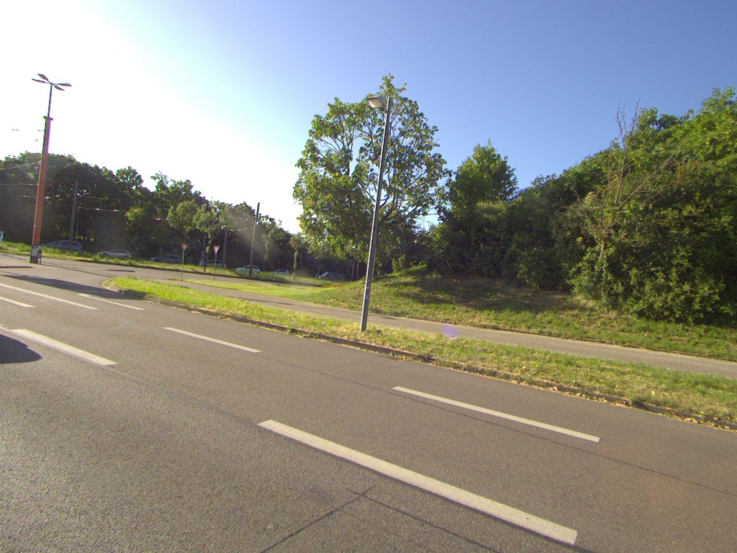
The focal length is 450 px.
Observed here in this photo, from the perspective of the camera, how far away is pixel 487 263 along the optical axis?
875 inches

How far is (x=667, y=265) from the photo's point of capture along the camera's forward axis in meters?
16.7

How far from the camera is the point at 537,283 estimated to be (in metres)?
20.0

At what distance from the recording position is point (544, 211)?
23.3m

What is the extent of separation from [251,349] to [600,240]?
14.6 metres

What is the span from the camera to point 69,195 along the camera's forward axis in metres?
64.3

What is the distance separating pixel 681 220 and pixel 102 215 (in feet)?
232

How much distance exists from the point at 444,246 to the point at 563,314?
27.3 ft

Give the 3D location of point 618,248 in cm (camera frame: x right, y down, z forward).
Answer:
(945, -101, 1758)

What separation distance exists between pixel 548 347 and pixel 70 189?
70.9 metres

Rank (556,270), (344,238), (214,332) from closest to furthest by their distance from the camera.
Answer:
1. (214,332)
2. (556,270)
3. (344,238)

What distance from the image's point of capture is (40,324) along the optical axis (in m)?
8.70

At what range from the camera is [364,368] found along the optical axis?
853cm

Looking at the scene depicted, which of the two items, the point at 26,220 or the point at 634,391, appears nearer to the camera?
the point at 634,391

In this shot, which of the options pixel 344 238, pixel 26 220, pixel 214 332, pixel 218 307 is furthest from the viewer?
pixel 26 220

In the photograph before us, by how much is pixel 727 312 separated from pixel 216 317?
16438 millimetres

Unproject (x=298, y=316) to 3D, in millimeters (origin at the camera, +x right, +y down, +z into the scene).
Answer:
(-2300, 1289, 14876)

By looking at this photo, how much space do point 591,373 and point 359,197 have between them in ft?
50.5

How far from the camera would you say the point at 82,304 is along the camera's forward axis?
12773 millimetres

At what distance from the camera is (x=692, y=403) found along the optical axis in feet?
25.9

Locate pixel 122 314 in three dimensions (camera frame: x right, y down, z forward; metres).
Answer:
(-6.47, 0.97, 11.72)

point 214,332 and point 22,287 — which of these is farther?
point 22,287
